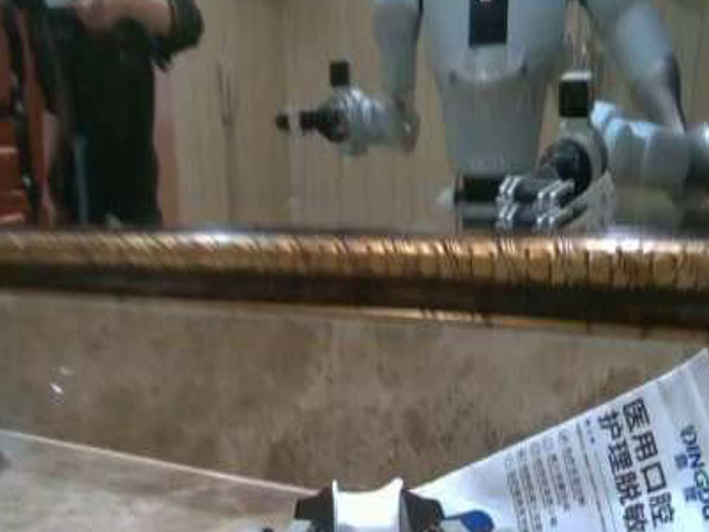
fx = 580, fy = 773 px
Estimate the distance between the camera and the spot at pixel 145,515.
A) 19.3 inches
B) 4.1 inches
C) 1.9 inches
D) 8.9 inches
A) 19.3 inches
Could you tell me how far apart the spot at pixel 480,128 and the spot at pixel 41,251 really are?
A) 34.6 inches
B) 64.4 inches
A) 34.6 inches
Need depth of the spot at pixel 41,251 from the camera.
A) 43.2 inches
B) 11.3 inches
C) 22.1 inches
C) 22.1 inches
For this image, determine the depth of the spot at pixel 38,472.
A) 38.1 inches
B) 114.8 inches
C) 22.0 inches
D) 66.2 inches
C) 22.0 inches
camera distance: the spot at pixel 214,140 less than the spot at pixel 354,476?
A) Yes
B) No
B) No
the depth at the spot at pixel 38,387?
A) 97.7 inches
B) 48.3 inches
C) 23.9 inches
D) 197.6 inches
C) 23.9 inches
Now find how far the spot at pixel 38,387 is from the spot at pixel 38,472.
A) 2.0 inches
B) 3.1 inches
B) 3.1 inches
